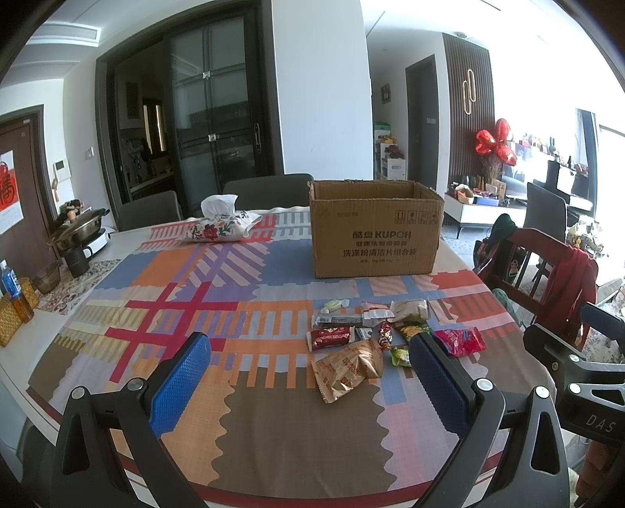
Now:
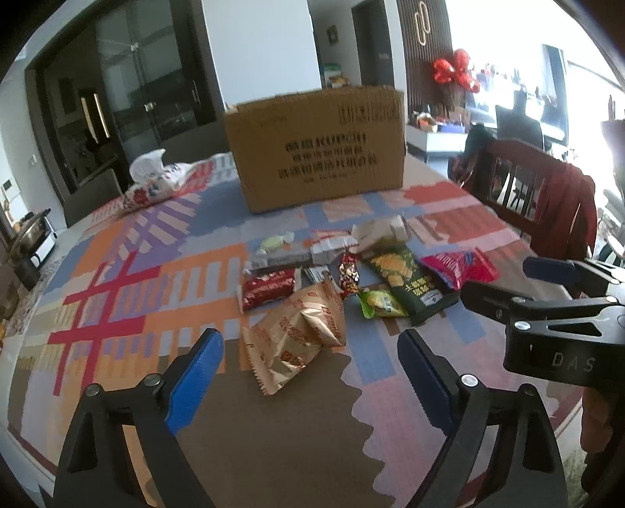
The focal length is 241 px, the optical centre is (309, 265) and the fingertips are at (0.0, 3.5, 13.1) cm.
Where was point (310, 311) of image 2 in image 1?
[363, 356]
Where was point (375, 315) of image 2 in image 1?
[399, 364]
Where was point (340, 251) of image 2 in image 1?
[382, 319]
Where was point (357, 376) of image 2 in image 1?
[382, 399]
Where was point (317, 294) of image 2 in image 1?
[366, 346]
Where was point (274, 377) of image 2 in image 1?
[333, 393]
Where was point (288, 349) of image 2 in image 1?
[346, 376]
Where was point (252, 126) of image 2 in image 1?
[331, 214]
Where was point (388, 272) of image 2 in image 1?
[411, 338]
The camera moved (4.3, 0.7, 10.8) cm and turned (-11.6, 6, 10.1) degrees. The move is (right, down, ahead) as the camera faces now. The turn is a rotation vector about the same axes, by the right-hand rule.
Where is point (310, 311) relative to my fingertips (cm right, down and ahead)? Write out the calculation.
In image 1: (363, 356)
Lens distortion: too large to triangulate
Depth: about 15.4 cm
Right of the camera = (x - centre x) * depth / focal length = (310 - 309) * 15.4 / 241 = 0.1 cm
Down from the camera = (y - centre y) * depth / focal length = (311 - 265) * 15.4 / 241 = 2.9 cm
From the fingertips = (right, down, depth) - fingertips = (0.1, 2.9, 15.4) - (0.0, 3.5, 13.1) = (0.1, -0.6, 2.3) cm
Is that point where the fingertips would close? no
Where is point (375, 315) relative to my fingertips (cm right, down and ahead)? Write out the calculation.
In image 1: (399, 364)
Lens distortion: too large to triangulate
Depth: about 18.4 cm
Right of the camera: about 5.3 cm
Down from the camera: about 4.0 cm
From the fingertips = (right, down, depth) - fingertips = (5.3, 4.0, 18.4) - (0.0, 3.5, 13.1) = (5.3, 0.5, 5.3) cm
Is that point where the fingertips would close? no
